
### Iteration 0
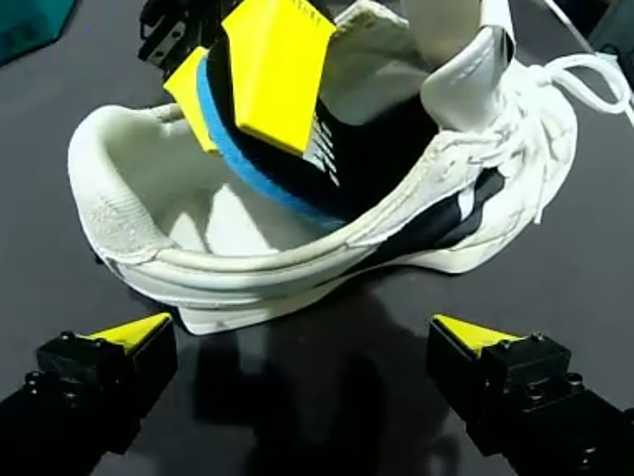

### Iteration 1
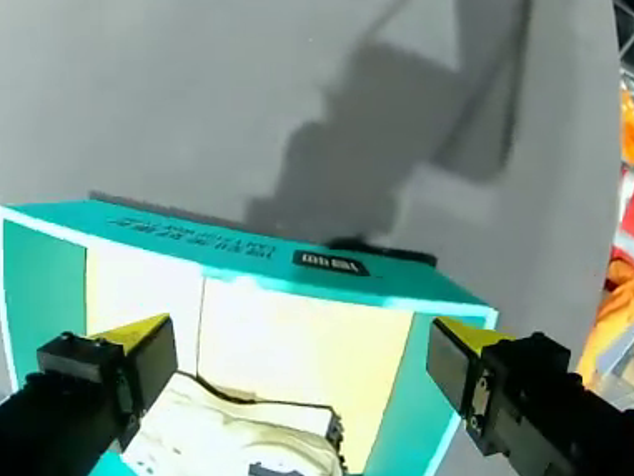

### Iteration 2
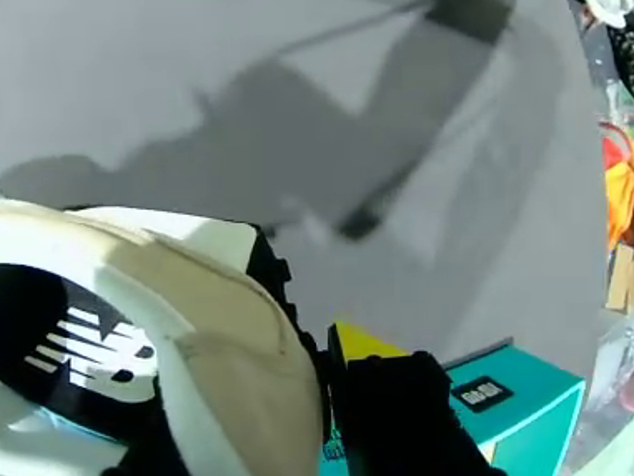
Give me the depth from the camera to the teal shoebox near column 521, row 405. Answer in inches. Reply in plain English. The camera is 11.2 inches from the teal shoebox near column 521, row 405.
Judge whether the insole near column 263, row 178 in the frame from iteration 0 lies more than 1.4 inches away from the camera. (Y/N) Y
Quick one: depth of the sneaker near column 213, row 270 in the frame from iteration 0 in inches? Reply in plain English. 4.3 inches or so.
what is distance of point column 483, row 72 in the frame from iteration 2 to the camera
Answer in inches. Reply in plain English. Close to 14.7 inches.
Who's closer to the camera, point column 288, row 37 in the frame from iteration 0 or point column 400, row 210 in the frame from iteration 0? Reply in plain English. Point column 288, row 37 in the frame from iteration 0 is nearer the lens.
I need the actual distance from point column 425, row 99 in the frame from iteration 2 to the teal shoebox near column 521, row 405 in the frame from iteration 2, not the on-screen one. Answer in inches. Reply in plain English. Roughly 13.7 inches.
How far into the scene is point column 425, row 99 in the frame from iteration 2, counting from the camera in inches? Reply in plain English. Somewhere near 14.0 inches.
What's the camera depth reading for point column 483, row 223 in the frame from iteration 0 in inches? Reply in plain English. 6.3 inches or so.
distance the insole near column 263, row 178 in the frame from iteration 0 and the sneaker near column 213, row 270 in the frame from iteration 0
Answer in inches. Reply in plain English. 1.6 inches or so.
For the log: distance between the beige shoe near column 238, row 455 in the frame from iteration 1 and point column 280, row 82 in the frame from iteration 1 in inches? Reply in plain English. They're about 13.9 inches apart.
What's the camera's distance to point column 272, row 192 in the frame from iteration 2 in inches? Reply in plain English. Depth: 12.9 inches.
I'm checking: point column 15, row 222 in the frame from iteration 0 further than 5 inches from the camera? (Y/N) Y
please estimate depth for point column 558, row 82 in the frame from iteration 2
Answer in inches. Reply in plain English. It's about 16.1 inches away.
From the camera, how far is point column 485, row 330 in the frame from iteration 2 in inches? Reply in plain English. The camera is 16.0 inches from point column 485, row 330 in the frame from iteration 2.
